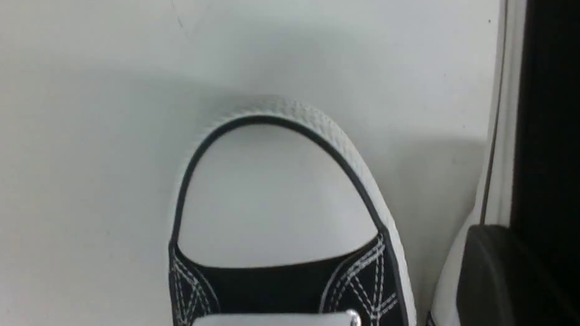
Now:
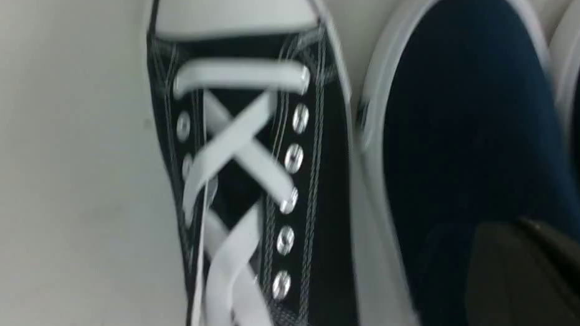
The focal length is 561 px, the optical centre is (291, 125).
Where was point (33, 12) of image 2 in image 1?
[60, 182]
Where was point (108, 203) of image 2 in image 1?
out of view
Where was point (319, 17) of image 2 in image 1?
[379, 227]
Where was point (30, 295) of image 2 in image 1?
out of view
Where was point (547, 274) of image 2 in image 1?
on the gripper
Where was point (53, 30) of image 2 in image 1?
[80, 203]
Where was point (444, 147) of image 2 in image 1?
out of view
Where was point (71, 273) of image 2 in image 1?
out of view
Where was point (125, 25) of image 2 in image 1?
[159, 196]
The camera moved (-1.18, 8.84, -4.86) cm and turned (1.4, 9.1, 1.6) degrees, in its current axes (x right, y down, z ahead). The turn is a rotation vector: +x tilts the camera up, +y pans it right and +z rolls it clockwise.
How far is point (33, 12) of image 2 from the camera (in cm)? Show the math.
In image 1: (60, 182)
Lens distortion: small
With the camera's turn undone = (60, 182) rotated by (-1.4, -9.1, -1.6) degrees = (-51, 210)
Parallax in y = 210 - 12 = 198 px
Pixels from centre = 210 - 125 = 85 px
Depth = (focal length * move down - pixels from centre * move ahead) / parallax = (561 * 8.84 - 85 * (-4.86)) / 198 = (4959.24 - (-413.1)) / 198 = 5372.34 / 198 = 27.1 cm
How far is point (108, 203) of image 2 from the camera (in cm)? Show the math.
In image 1: out of view, so can't triangulate
Depth ~ 27.6 cm
